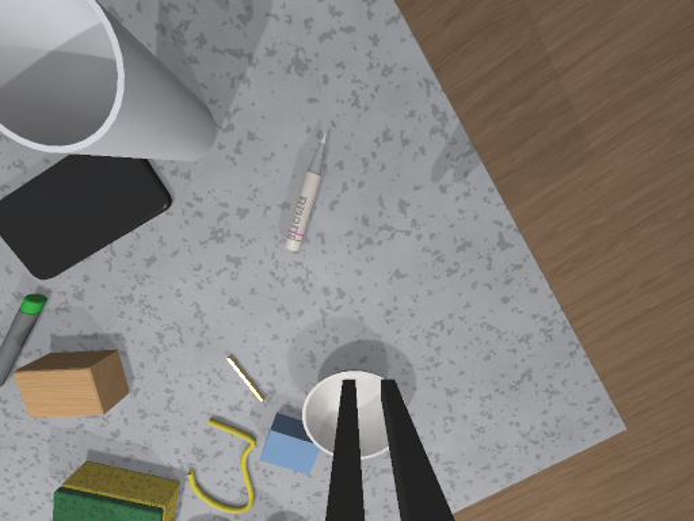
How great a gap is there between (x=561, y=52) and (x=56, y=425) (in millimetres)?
1648

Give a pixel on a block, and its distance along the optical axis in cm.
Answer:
(289, 445), 26.5 cm

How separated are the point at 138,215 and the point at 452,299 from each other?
296mm

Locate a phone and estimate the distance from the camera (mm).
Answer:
(79,209), 228 mm

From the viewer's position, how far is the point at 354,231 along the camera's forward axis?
239 millimetres

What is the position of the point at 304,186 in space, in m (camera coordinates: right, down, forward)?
(-0.036, -0.062, 0.217)

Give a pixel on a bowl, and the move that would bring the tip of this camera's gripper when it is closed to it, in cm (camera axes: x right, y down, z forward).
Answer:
[327,410], offset (-3.0, 10.1, 15.7)

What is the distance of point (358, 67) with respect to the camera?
210 mm

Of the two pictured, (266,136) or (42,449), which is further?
(42,449)

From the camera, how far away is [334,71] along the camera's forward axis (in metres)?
0.211

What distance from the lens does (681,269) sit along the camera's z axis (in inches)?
45.89

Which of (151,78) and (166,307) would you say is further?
(166,307)

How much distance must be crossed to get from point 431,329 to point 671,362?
6.089 feet

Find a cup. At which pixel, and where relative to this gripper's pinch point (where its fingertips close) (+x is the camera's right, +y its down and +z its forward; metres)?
(82, 86), offset (-0.176, -0.167, 0.047)

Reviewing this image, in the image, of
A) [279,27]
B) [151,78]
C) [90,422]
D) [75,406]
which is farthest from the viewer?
[90,422]

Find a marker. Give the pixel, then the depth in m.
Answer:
(305, 200), 0.219 m

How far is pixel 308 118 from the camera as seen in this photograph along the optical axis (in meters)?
0.219

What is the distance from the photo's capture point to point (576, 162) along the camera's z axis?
107.0 cm

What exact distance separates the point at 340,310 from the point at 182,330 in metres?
0.161

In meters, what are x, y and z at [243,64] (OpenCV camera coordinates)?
(-0.084, -0.158, 0.210)

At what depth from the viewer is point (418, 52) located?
20.7 cm

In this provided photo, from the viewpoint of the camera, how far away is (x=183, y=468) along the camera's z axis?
11.81 inches
